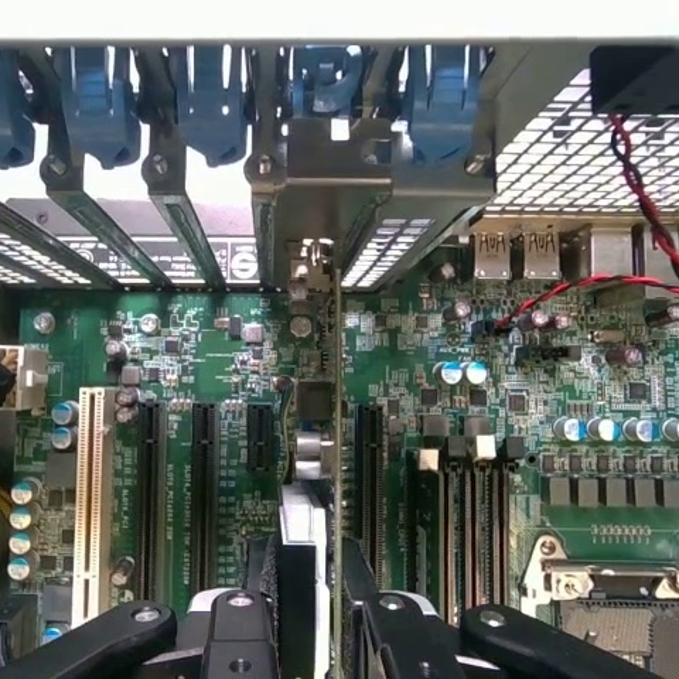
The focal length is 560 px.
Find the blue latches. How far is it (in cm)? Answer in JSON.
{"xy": [92, 99], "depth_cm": 9.4}
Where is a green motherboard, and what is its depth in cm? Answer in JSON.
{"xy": [205, 355], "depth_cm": 21.7}
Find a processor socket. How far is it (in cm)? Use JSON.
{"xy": [621, 596], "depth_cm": 20.4}
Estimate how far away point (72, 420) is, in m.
0.21
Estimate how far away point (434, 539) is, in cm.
20.0
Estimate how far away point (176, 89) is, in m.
0.10
